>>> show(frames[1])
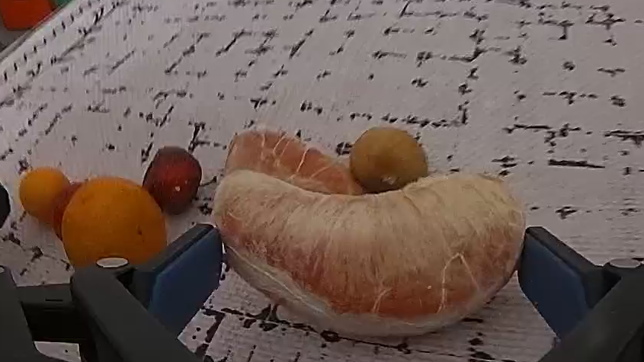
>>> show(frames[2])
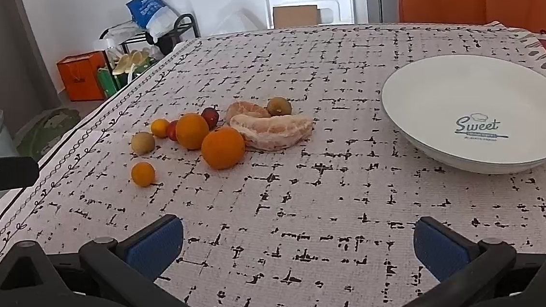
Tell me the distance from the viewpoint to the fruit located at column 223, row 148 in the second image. roughly 338 mm
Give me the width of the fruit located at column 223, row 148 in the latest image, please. roughly 43 mm
